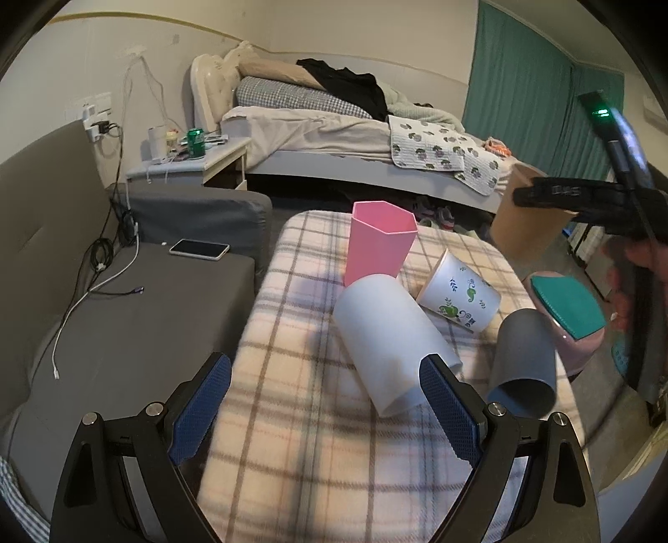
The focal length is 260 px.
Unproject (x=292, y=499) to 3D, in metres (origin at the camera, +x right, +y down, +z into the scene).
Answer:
(-0.022, 0.146, 0.130)

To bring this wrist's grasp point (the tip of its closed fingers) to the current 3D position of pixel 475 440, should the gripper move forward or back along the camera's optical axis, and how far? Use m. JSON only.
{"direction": "back", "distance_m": 0.072}

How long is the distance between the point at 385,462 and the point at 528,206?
254 millimetres

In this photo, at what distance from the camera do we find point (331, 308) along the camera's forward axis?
26.8 cm

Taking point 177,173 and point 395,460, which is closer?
point 395,460

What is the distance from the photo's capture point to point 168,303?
1.622 ft

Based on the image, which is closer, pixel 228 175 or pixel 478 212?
pixel 228 175

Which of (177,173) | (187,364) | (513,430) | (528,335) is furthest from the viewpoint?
(177,173)

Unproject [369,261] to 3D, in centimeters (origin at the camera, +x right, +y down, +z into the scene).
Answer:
(4.2, -2.3, 24.0)

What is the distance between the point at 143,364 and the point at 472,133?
10.801ft

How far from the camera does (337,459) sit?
0.515 ft

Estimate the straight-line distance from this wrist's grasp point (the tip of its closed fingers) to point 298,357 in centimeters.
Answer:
9.7

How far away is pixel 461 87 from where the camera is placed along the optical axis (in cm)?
182.2

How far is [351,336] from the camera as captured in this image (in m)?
0.195

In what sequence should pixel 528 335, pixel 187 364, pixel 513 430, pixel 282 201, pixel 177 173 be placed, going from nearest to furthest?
pixel 513 430 < pixel 528 335 < pixel 187 364 < pixel 177 173 < pixel 282 201

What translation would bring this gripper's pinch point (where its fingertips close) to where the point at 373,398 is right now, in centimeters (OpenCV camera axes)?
(3.5, 4.5, 3.7)

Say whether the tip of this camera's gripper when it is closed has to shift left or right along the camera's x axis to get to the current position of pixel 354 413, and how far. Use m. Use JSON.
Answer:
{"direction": "right", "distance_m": 0.024}

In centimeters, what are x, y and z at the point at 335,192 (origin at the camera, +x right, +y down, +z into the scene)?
(7.9, -65.1, 170.0)

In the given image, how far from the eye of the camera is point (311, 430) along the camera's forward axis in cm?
17.3

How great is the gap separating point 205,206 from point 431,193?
3.771ft

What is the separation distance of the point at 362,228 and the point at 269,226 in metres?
0.480

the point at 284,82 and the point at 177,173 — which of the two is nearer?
the point at 177,173

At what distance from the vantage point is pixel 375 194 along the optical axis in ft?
5.172

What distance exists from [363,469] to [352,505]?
30mm

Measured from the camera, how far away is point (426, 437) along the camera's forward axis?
17.1 cm

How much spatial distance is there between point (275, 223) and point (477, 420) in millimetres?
1412

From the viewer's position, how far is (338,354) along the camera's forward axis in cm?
22.7
